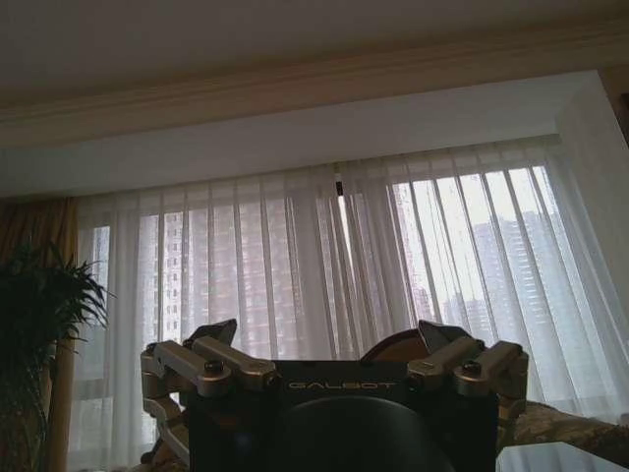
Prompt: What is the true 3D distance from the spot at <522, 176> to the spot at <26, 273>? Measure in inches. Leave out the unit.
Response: 122.2

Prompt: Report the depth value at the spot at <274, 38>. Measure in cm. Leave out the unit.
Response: 184.8

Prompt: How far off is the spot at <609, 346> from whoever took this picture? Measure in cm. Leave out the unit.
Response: 237.0

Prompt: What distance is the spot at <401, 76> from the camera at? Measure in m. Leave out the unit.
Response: 2.000

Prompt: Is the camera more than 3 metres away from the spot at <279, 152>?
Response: Nope.

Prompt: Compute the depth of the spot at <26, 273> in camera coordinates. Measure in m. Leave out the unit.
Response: 1.816

